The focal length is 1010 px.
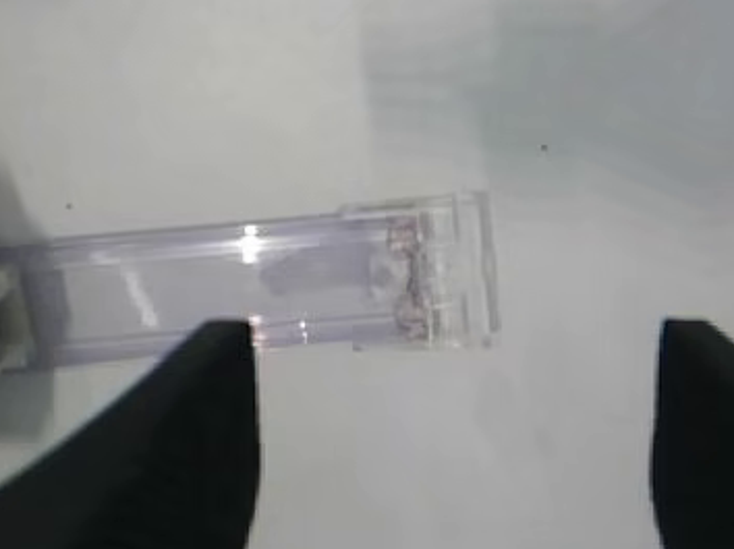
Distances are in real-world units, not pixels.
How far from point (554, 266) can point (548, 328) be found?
0.056 feet

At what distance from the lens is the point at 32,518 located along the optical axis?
0.08 metres

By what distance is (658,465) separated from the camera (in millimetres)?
119

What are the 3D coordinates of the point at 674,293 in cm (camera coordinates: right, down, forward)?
(7.9, 0.5, 25.5)

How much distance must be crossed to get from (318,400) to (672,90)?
0.404ft

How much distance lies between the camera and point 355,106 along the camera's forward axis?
0.25 m

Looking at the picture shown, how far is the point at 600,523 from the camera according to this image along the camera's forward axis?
0.28 metres

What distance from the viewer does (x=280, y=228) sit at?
10.27 inches

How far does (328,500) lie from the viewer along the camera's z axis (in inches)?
11.31

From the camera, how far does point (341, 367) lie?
0.895ft

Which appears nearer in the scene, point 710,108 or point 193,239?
point 710,108

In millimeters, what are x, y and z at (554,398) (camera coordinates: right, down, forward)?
(50, 33, 269)

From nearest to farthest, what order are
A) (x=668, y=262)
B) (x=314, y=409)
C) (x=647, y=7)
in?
(x=647, y=7) < (x=668, y=262) < (x=314, y=409)

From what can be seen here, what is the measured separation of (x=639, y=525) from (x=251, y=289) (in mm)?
123

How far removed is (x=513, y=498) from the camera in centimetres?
28.1

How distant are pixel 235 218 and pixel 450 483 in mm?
93

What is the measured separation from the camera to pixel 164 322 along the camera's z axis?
27.4 cm

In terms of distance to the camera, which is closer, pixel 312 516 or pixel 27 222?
pixel 27 222

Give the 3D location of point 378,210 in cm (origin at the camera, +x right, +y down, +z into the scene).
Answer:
(0.3, -1.6, 25.6)

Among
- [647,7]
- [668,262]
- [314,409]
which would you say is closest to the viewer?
[647,7]

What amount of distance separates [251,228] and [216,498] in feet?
0.52

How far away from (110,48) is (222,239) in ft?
0.18

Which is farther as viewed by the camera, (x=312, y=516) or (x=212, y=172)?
(x=312, y=516)
